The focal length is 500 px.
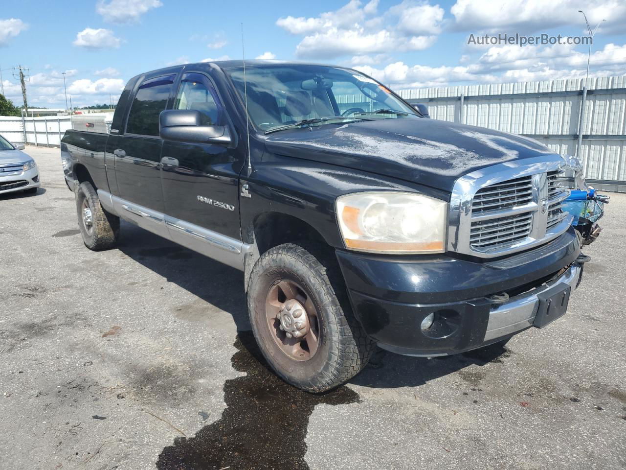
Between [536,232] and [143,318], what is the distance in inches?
118

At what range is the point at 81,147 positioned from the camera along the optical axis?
562 cm

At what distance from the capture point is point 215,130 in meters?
3.29

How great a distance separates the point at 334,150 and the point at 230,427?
157cm

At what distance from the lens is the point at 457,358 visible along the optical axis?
338 centimetres

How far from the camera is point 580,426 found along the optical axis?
2602mm

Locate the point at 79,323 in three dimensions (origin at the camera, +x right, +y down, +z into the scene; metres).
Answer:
(-1.85, 0.70, 3.97)

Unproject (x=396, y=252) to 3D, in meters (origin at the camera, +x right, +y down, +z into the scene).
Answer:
(0.39, 0.08, 2.36)

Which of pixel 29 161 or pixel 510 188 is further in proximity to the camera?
pixel 29 161

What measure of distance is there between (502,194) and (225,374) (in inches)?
77.6

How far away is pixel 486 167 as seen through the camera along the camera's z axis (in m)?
2.42

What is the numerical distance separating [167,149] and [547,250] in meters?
2.77

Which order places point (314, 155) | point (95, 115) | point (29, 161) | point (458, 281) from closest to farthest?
point (458, 281)
point (314, 155)
point (95, 115)
point (29, 161)

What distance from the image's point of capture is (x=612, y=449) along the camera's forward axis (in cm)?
241

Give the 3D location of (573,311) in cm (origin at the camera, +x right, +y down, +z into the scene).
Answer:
(213, 62, 410)

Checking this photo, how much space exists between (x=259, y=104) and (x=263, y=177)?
0.69 m

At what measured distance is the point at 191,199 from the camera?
3.68 metres

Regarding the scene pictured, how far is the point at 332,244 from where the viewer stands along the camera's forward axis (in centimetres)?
251

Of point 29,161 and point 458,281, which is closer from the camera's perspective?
point 458,281

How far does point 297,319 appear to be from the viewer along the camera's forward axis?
2.81 m

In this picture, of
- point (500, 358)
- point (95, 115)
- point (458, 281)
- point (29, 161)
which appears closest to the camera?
point (458, 281)

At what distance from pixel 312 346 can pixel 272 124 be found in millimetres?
1461

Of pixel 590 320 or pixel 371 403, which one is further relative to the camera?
pixel 590 320
